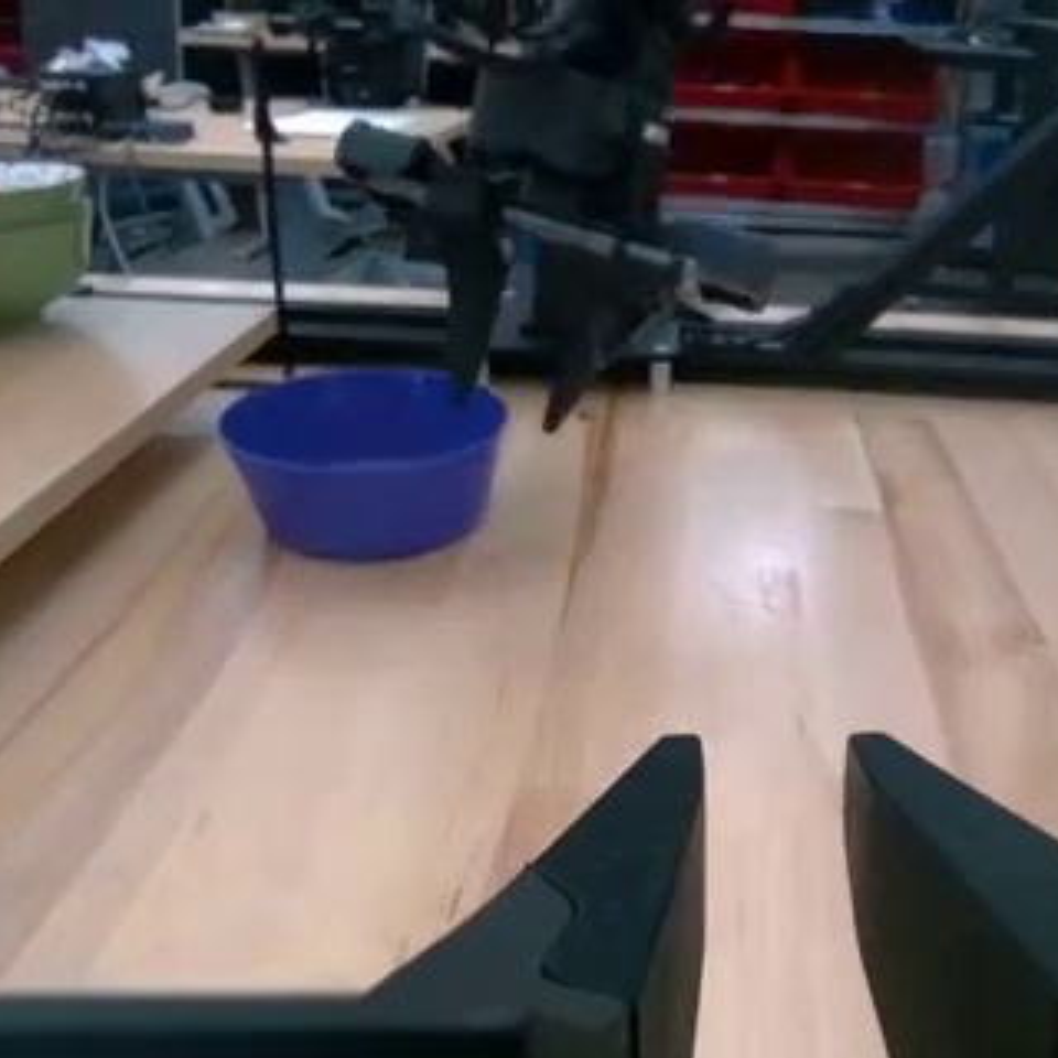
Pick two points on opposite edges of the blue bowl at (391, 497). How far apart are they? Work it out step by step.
True size ≈ 10.1 cm
Opposite edges: (236, 466), (494, 466)
Size in the image = 494 - 236 = 258 px
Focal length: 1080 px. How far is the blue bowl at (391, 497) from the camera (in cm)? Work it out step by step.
Distance = focal length · true size / size in the image = 1080 · 10.1 / 258 = 42.3 cm
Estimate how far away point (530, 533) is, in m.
0.47
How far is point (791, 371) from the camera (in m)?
0.65
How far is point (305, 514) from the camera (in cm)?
42.4
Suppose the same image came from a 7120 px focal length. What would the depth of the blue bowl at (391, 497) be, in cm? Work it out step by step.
Distance = focal length · true size / size in the image = 7120 · 10.1 / 258 = 278.7 cm
